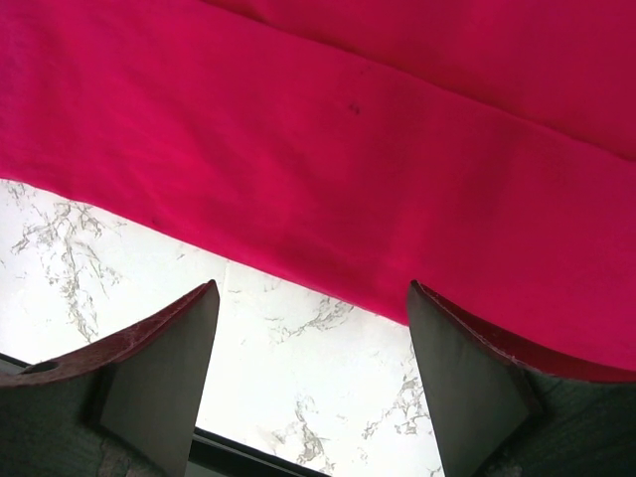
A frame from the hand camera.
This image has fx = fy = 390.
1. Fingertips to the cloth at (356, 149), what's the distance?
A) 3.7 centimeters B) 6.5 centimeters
B
